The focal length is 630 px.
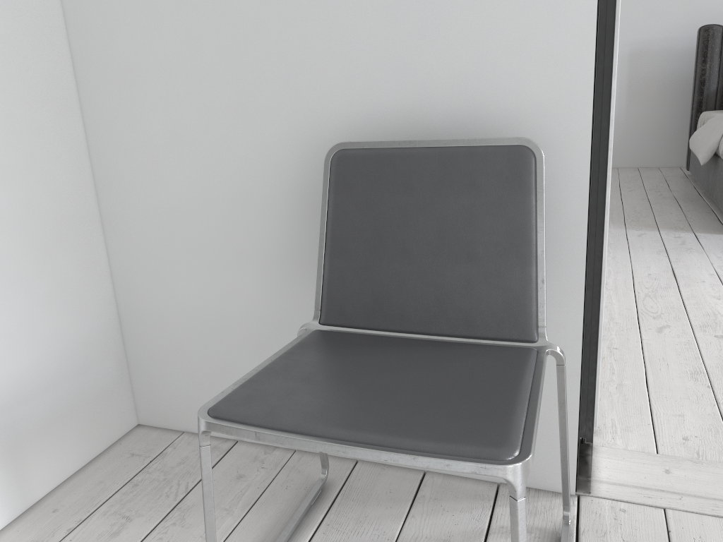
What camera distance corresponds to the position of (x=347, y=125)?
1328 millimetres

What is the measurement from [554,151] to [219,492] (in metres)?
1.07

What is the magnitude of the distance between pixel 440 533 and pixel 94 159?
47.7 inches

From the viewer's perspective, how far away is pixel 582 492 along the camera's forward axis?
140 cm

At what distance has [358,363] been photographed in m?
1.06

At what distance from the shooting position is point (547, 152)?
1.20m

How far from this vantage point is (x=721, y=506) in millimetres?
1325

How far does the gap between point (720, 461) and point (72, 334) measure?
1598 mm

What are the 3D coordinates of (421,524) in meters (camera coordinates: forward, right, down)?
(1.33, 0.13, 0.54)

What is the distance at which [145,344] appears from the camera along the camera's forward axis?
1709mm

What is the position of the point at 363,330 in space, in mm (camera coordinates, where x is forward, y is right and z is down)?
(1224, 3, 121)

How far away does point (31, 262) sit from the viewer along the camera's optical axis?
1.44m

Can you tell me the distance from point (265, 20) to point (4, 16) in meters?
0.56

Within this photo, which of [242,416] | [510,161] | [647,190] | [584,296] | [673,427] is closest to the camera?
[242,416]

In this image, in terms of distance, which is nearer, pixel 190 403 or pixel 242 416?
pixel 242 416

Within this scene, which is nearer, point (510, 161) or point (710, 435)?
point (510, 161)

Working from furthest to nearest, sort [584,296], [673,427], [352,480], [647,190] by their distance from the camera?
[647,190] → [673,427] → [352,480] → [584,296]

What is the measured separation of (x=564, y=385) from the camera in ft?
3.70

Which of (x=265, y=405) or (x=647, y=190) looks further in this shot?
(x=647, y=190)

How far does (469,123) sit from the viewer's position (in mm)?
1239

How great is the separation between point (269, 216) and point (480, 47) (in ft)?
1.95

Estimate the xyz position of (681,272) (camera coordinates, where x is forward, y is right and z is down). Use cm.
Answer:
(280, 143, 2)

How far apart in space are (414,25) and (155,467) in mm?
1222
